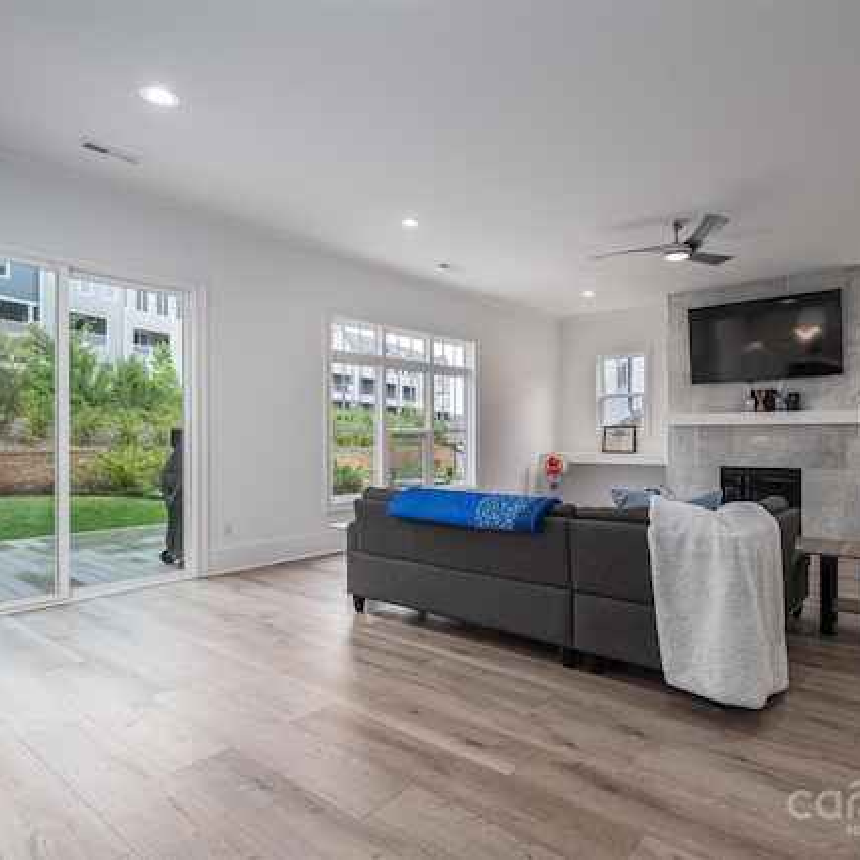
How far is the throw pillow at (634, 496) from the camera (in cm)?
341.8
